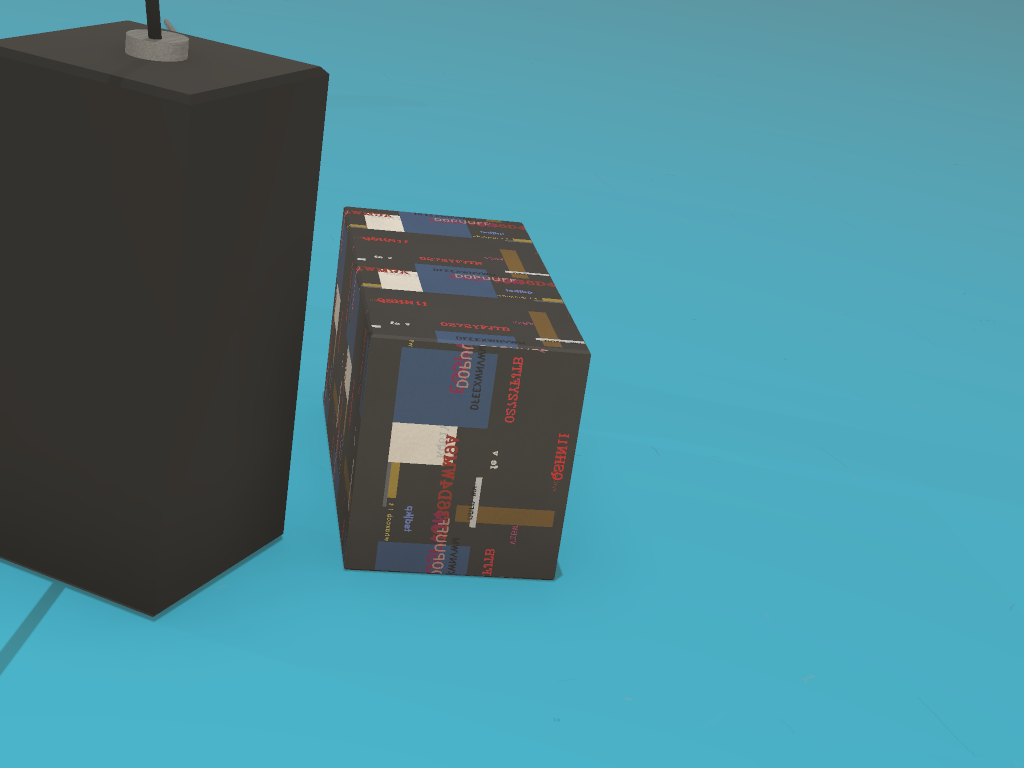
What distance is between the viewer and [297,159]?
486 millimetres

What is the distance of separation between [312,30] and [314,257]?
57.0 cm

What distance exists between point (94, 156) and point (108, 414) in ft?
0.231

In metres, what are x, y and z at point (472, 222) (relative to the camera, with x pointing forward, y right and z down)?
(0.623, -0.014, -0.058)

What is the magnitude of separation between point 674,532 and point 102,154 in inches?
9.35

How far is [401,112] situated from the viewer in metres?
1.116

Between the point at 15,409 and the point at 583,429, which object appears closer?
the point at 15,409

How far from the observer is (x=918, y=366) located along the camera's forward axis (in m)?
0.784

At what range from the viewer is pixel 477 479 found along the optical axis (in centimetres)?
52.3

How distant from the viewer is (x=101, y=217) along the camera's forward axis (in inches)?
17.86

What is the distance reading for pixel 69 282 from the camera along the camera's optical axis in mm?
464

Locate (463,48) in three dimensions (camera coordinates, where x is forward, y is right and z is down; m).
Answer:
(1.353, -0.038, -0.261)

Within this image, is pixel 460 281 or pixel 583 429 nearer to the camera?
pixel 460 281

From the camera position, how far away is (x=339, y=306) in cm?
60.9

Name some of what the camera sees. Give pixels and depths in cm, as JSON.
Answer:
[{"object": "box", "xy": [450, 397], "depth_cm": 51.1}]

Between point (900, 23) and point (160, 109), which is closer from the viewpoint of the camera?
point (160, 109)

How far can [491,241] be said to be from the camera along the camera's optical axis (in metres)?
0.604

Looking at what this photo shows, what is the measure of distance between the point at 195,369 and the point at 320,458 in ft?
0.455
